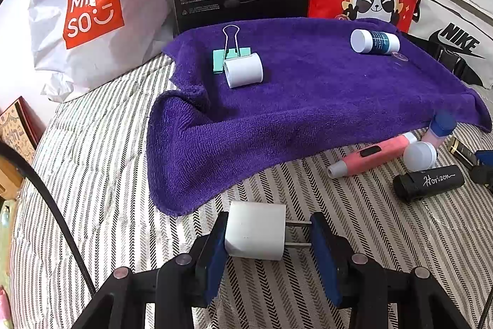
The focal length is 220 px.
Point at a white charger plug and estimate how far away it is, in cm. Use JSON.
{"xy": [255, 232], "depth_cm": 9.9}
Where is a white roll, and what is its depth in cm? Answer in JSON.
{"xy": [243, 71], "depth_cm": 18.1}
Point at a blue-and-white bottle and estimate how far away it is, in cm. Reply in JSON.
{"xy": [375, 41], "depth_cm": 24.3}
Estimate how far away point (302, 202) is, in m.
0.134
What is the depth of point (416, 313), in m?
0.045
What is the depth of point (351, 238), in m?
0.118
